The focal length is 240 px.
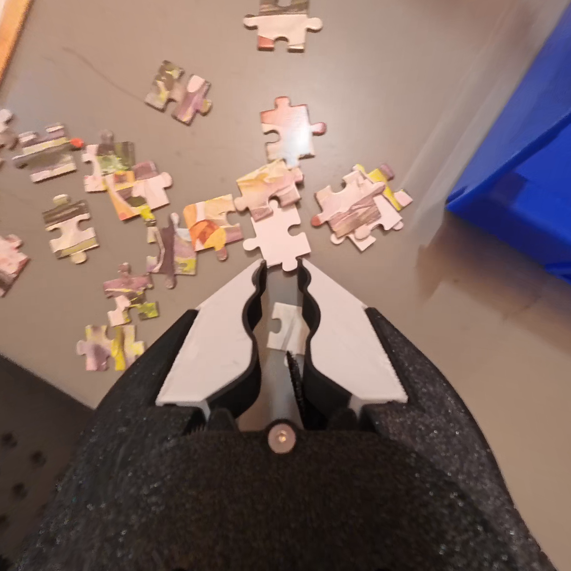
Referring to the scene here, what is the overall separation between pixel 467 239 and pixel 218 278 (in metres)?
0.17

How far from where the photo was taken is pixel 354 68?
0.16 metres

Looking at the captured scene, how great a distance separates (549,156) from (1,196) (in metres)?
0.36

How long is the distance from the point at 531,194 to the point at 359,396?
119 mm

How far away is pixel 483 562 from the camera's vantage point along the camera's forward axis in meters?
0.04

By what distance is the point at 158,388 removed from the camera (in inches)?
2.58

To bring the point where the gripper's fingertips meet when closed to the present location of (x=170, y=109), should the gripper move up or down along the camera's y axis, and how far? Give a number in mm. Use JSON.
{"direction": "up", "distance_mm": 104}

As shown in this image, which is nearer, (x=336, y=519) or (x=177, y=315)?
(x=336, y=519)

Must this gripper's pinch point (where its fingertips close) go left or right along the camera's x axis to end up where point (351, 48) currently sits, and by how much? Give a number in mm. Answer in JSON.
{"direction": "right", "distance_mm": 44}

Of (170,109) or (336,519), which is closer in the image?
(336,519)

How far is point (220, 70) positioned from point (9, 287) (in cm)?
20.8

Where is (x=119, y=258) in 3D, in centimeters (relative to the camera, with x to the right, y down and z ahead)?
(-11.4, -1.8, 16.5)

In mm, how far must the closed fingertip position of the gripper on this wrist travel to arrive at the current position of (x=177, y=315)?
82

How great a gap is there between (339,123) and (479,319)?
6.18 inches

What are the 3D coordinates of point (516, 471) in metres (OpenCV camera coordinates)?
(0.149, 0.120, 0.154)

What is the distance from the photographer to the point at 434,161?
0.509 ft

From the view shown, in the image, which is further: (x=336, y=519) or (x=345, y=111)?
(x=345, y=111)

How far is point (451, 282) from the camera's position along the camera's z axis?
156mm

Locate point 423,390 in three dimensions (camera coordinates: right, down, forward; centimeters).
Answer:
(3.7, 2.9, 6.5)

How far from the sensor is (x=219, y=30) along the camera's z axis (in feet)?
0.52

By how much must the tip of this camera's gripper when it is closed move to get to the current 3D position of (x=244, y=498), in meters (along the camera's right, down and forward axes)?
(-0.007, 0.054, -0.109)

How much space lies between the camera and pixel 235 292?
0.10 meters

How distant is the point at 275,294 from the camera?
16.1cm

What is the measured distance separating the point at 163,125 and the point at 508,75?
225 millimetres

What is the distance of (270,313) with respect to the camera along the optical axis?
0.16m
